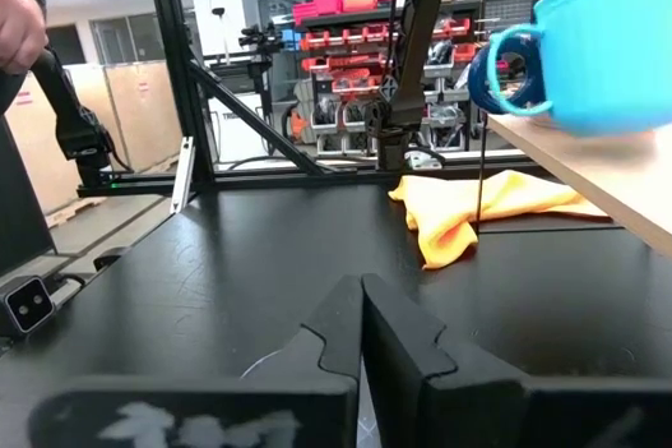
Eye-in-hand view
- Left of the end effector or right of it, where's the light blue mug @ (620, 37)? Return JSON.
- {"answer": "right"}
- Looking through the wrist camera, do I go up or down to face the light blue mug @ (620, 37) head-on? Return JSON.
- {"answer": "up"}
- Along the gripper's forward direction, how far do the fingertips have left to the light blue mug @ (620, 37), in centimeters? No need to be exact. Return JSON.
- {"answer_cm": 18}
